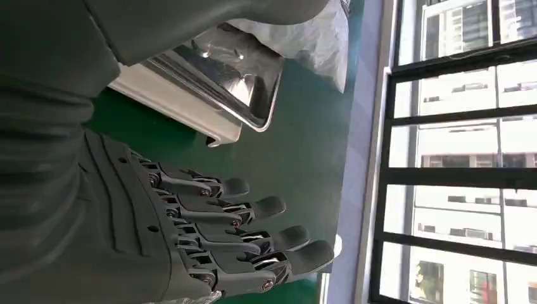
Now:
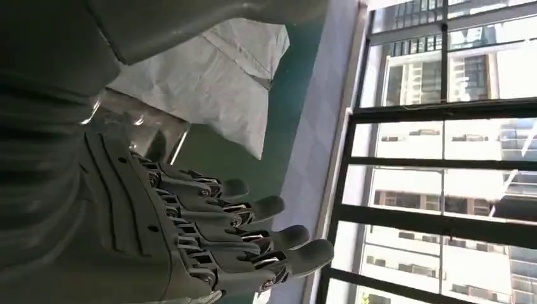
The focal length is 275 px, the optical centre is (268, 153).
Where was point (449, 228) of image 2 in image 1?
[513, 180]
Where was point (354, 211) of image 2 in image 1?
[403, 173]
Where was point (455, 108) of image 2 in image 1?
[513, 49]
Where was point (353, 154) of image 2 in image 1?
[396, 116]
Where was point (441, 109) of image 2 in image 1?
[494, 53]
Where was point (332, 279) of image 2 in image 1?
[385, 242]
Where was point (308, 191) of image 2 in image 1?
[353, 157]
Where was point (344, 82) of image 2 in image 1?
[379, 41]
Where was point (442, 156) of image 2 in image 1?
[496, 105]
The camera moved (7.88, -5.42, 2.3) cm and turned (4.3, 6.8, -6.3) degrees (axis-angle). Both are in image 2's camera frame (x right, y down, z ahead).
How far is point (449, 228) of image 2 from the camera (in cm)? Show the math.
In image 1: (513, 180)
Lens distortion: small
Corrected for the turn = (513, 180) rotated by (-4.3, -6.8, 6.3) degrees = (458, 221)
Shift in x = 458 − 449 = 9 px, too small to triangulate
Depth by eye ≈ 229.2 cm
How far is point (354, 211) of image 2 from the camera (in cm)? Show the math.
In image 1: (403, 173)
Lens distortion: small
Corrected for the turn = (403, 173) rotated by (-4.3, -6.8, 6.3) degrees = (362, 205)
Shift in x = 362 − 354 = 8 px, too small to triangulate
Depth by eye ≈ 266.0 cm
